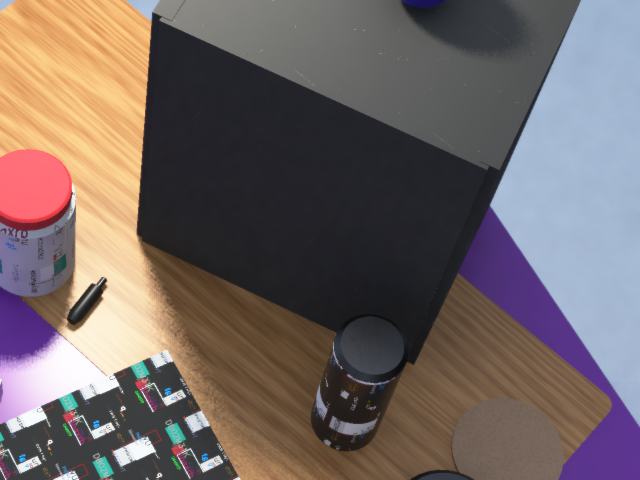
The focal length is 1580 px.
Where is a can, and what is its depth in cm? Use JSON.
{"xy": [358, 381], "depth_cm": 109.6}
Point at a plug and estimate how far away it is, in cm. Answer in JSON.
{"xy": [86, 302], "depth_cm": 122.5}
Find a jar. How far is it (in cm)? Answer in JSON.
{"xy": [36, 223], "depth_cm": 113.8}
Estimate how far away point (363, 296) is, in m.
1.192
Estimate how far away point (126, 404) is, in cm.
118.6
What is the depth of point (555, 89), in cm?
240.7
